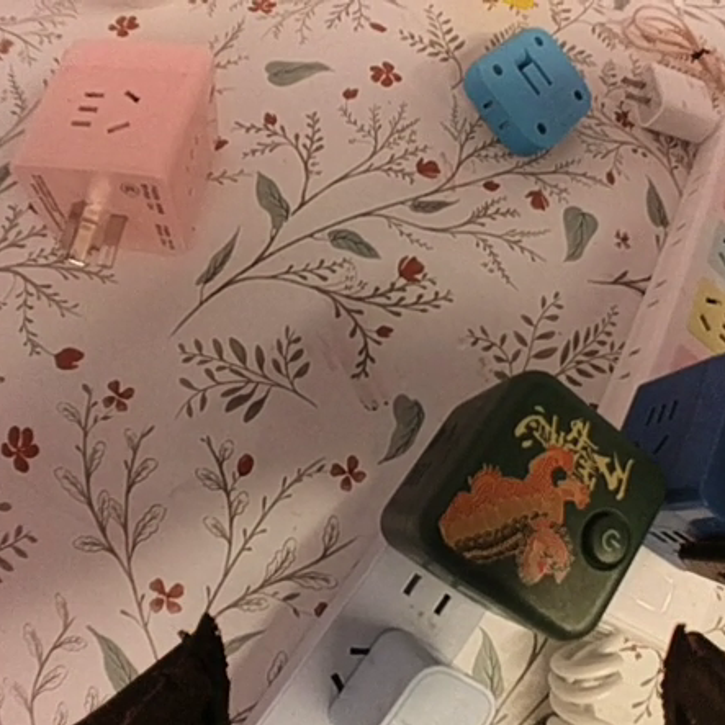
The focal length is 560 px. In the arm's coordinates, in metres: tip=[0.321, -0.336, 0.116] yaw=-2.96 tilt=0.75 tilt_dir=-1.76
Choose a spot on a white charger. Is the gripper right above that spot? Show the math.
White charger: pixel (406, 712)
Spot straight below the gripper: (365, 603)
Offset right in the picture ≈ 0.003 m
Offset up in the picture ≈ -0.024 m
Picture right, in the arm's axes = (cos(yaw), sin(yaw)) = (cos(-2.96), sin(-2.96)) = (-0.984, -0.181)
Picture up, in the arm's axes = (-sin(yaw), cos(yaw)) = (0.181, -0.984)
Move = offset right * picture right + offset up * picture up = 0.003 * (-0.984, -0.181) + (-0.024) * (0.181, -0.984) = (-0.007, 0.023) m
Target = tip + move = (0.321, -0.336) + (-0.007, 0.023) = (0.314, -0.313) m
Length of the move = sqrt((-0.007)^2 + 0.023^2) = 0.024 m
Lined up (within 0.02 m)? 0.024 >= 0.02, so no
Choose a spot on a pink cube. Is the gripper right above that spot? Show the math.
Pink cube: pixel (113, 148)
Spot straight below the gripper: (365, 603)
Offset right in the picture ≈ -0.093 m
Offset up in the picture ≈ 0.135 m
Picture right, in the arm's axes = (cos(yaw), sin(yaw)) = (cos(-2.96), sin(-2.96)) = (-0.984, -0.181)
Picture up, in the arm's axes = (-sin(yaw), cos(yaw)) = (0.181, -0.984)
Move = offset right * picture right + offset up * picture up = -0.093 * (-0.984, -0.181) + 0.135 * (0.181, -0.984) = (0.116, -0.116) m
Target = tip + move = (0.321, -0.336) + (0.116, -0.116) = (0.437, -0.452) m
Length of the move = sqrt(0.116^2 + (-0.116)^2) = 0.164 m
Lined up (within 0.02 m)? 0.164 >= 0.02, so no
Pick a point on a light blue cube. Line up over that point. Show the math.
Light blue cube: pixel (526, 90)
Spot straight below the gripper: (365, 603)
Offset right in the picture ≈ 0.069 m
Offset up in the picture ≈ 0.224 m
Picture right, in the arm's axes = (cos(yaw), sin(yaw)) = (cos(-2.96), sin(-2.96)) = (-0.984, -0.181)
Picture up, in the arm's axes = (-sin(yaw), cos(yaw)) = (0.181, -0.984)
Move = offset right * picture right + offset up * picture up = 0.069 * (-0.984, -0.181) + 0.224 * (0.181, -0.984) = (-0.027, -0.233) m
Target = tip + move = (0.321, -0.336) + (-0.027, -0.233) = (0.294, -0.569) m
Length of the move = sqrt((-0.027)^2 + (-0.233)^2) = 0.235 m
Lined up to begin with (within 0.02 m)? 0.235 >= 0.02, so no
